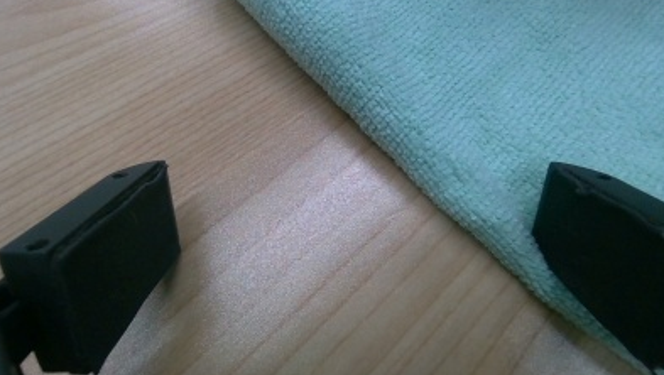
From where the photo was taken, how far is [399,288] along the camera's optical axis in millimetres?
93

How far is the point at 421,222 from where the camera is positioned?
0.326ft

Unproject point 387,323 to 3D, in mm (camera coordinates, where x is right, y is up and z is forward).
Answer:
(14, -33, 90)

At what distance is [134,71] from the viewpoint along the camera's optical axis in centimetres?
11.6

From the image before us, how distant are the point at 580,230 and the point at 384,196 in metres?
0.046

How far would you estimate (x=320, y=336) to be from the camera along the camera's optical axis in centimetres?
8.8

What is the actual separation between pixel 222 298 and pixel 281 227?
0.075ft

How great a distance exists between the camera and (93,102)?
0.111 meters

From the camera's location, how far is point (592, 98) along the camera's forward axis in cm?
10.4

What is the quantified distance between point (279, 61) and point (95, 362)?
9.4 cm

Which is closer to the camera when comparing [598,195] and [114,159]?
[598,195]

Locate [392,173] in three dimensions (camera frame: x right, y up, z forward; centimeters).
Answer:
(1.7, 0.4, 10.5)

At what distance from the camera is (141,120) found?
0.358ft

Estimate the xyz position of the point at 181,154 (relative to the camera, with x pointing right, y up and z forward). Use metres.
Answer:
(-0.043, 0.009, 0.105)

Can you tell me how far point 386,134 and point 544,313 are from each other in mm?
60

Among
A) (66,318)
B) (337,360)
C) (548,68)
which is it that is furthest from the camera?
(548,68)

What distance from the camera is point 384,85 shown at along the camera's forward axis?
0.093 m

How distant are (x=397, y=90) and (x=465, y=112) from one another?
2.0cm

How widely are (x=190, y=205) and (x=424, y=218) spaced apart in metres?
0.064

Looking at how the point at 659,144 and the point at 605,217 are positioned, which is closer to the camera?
the point at 605,217

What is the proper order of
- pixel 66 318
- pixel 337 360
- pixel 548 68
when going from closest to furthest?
1. pixel 66 318
2. pixel 337 360
3. pixel 548 68

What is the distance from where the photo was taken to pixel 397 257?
9.6 centimetres
